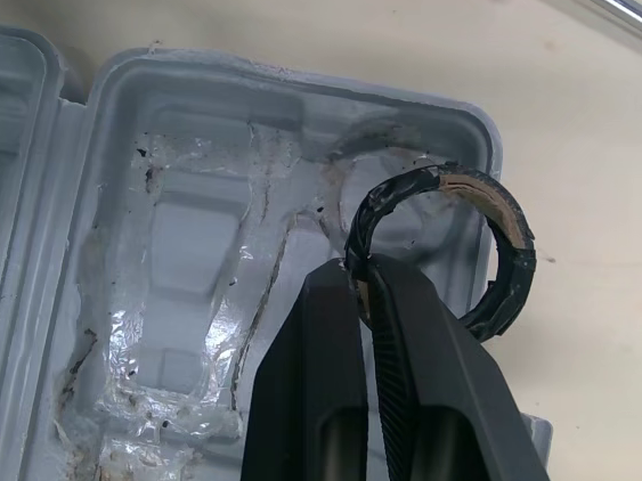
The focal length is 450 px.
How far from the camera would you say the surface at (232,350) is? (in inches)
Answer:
5.6 inches
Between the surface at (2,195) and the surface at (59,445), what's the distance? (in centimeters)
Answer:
8.0 centimeters
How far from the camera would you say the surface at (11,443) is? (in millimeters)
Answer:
127 millimeters
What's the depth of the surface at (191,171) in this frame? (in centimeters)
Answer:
14.7 centimeters
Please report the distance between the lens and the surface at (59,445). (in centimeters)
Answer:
12.9 centimeters
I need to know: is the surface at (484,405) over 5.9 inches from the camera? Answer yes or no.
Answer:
No
